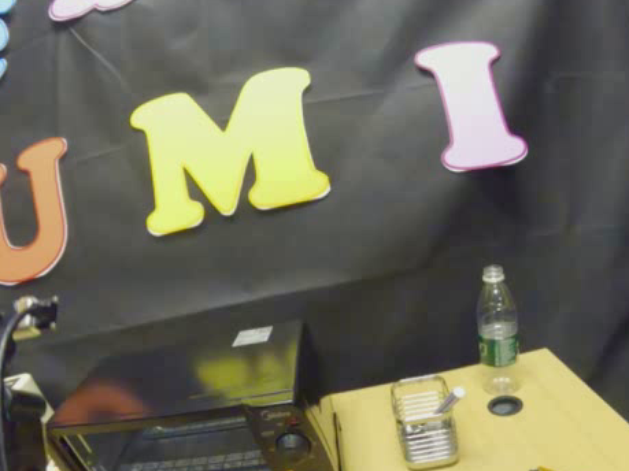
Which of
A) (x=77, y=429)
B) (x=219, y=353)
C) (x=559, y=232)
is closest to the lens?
(x=77, y=429)

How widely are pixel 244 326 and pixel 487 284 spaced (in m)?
0.47

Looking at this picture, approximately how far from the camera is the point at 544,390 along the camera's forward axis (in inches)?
21.89

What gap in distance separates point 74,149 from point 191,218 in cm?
31.8

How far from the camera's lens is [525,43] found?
0.72m

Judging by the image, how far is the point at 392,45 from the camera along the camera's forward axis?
30.24 inches

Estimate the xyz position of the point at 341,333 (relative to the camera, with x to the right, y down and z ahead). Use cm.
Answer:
(5.0, 21.0, 81.2)

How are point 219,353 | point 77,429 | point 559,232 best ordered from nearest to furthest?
point 77,429
point 219,353
point 559,232

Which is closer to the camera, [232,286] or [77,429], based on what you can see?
[77,429]

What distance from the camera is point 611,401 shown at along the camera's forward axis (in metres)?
0.78

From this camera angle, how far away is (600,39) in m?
0.70

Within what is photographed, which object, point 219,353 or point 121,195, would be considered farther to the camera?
point 121,195

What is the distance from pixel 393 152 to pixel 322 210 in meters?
0.17

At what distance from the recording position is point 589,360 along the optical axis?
77.1 cm

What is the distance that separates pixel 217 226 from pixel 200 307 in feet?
0.58

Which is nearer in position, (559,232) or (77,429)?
(77,429)

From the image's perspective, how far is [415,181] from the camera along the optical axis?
77.8cm

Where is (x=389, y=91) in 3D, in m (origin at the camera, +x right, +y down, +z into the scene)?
(0.126, -0.311, 0.774)

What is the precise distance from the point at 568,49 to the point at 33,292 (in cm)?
123.4

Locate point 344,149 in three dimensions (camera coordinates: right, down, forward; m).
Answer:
(0.049, -0.178, 0.789)

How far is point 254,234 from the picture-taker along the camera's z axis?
2.666ft

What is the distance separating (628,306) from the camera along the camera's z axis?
74.9cm

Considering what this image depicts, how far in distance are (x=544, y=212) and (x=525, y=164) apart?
11.2cm
